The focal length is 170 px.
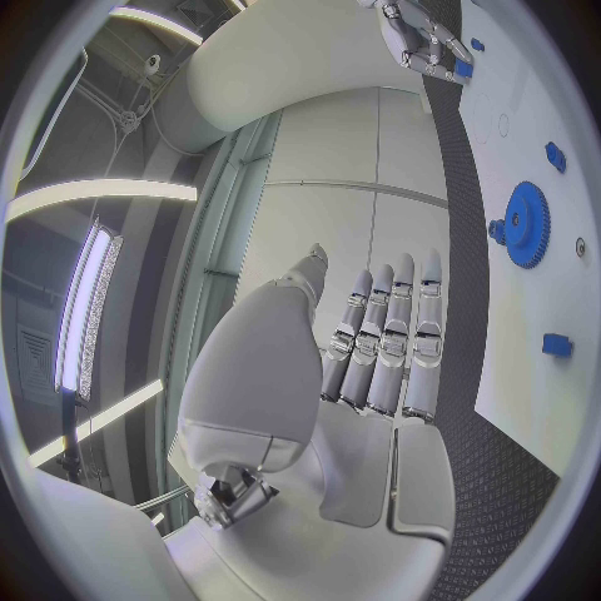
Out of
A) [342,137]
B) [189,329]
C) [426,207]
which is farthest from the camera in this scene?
[189,329]

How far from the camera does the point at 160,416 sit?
4.064 ft

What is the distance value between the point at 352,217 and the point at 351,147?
1.690 feet

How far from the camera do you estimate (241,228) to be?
63.74 inches

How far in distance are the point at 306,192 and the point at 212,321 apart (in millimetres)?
1309

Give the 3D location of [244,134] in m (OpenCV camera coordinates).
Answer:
(-0.755, -1.734, 1.740)

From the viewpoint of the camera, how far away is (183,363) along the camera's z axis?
1.44 meters

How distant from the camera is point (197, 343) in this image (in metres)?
1.56

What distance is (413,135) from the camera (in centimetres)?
87.6

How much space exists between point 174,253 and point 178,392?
1.13 meters

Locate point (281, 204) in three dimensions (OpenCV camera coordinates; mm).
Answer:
(-175, -620, 1277)

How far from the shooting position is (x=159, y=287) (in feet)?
4.57

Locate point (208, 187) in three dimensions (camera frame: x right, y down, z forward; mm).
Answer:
(-1011, -982, 1512)

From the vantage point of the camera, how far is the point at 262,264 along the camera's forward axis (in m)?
1.26

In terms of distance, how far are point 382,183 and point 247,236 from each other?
4.055 feet

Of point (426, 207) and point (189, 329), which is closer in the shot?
point (426, 207)

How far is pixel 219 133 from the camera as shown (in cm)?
146.9

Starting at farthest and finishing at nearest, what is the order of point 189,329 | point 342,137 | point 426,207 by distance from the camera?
point 189,329 > point 342,137 > point 426,207

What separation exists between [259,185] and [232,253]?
0.65 m

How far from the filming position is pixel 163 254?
1398 millimetres

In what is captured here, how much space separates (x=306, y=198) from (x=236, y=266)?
2.772 ft

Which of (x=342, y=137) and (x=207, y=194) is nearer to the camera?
(x=342, y=137)

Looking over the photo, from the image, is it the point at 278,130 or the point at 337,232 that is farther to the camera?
the point at 278,130
